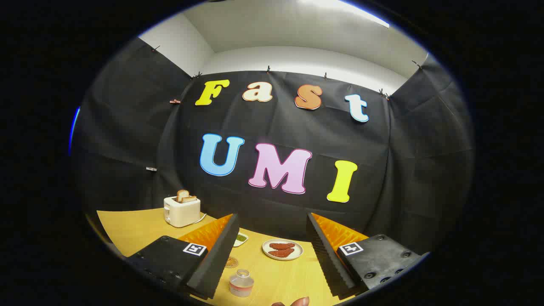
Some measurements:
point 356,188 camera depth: 75.9 centimeters
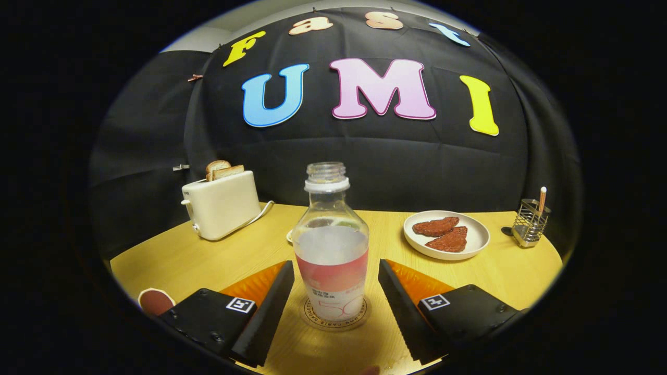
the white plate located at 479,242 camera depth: 26.1 centimeters
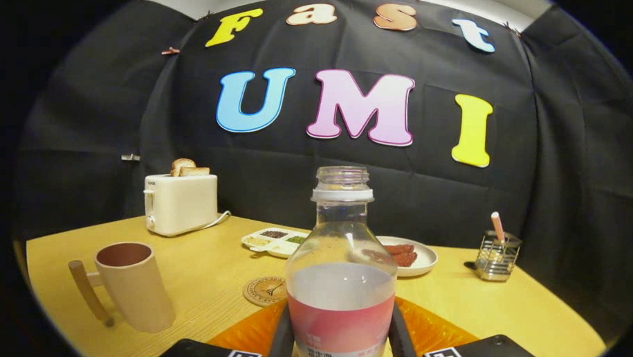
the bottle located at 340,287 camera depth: 8.9 centimeters
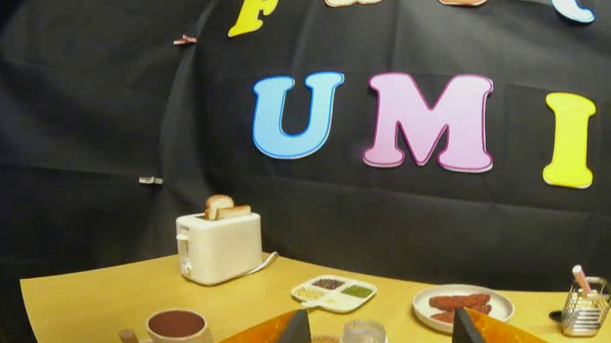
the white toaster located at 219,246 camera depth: 62.5 centimeters
